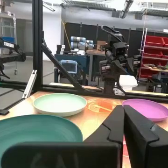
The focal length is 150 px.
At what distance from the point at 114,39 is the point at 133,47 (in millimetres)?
3670

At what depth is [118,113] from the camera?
0.09 metres

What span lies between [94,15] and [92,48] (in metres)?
2.24

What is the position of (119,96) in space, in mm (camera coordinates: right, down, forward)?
(176, 62, 737)

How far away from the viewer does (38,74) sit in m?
0.78

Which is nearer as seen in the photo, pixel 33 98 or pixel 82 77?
pixel 33 98

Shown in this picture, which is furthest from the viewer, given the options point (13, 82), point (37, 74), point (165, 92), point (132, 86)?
point (165, 92)

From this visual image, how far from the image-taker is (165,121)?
51.9 cm

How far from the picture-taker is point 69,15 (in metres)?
4.89

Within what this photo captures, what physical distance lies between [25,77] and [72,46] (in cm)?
178.6

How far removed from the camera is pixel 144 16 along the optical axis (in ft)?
14.76

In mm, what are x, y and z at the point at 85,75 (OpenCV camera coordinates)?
(39, -158, 2802)

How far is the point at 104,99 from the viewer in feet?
2.38

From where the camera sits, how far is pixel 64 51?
2799 millimetres

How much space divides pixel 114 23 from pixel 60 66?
4.48 metres

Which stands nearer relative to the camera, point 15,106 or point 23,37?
point 15,106

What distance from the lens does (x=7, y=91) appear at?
3.14m
